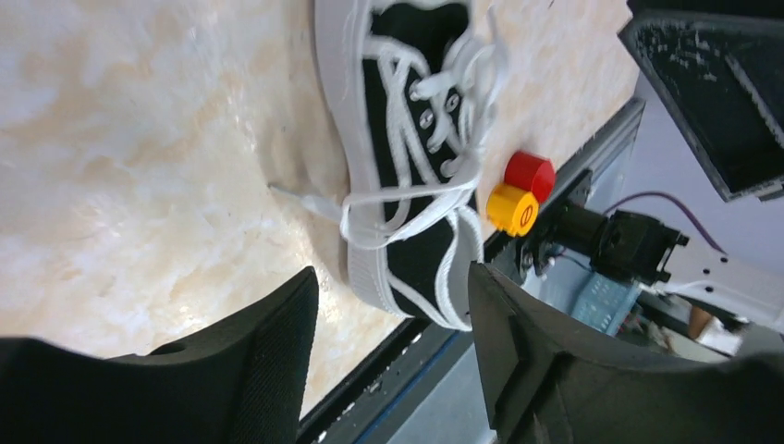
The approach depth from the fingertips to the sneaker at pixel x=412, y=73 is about 10 cm.
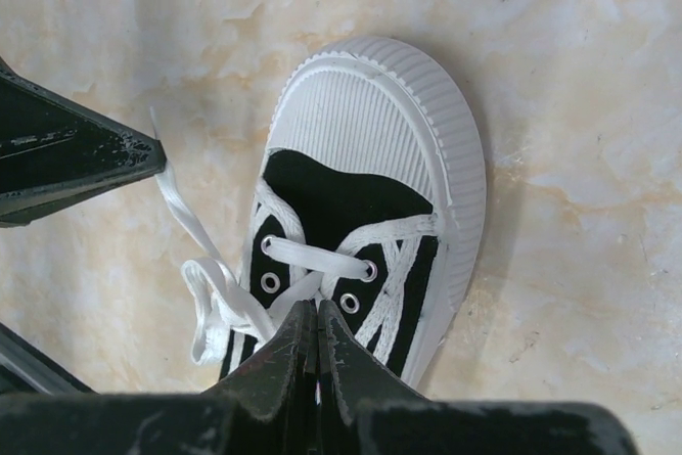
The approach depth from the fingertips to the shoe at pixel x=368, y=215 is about 4 cm.
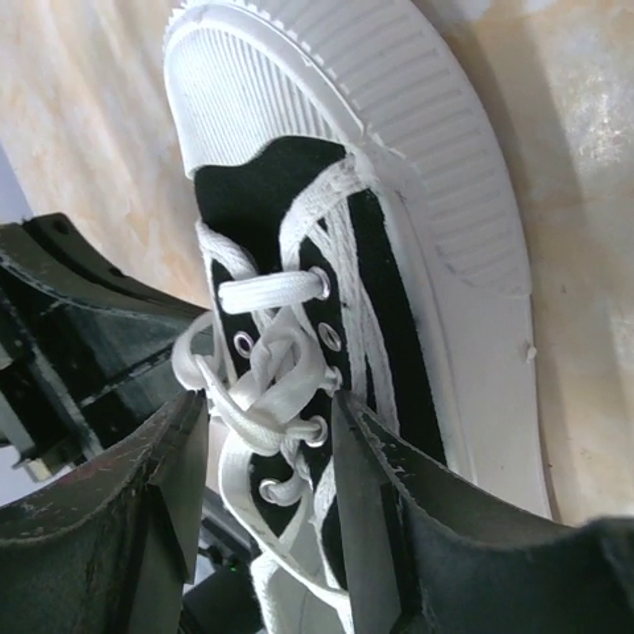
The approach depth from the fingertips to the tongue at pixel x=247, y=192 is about 5 cm.
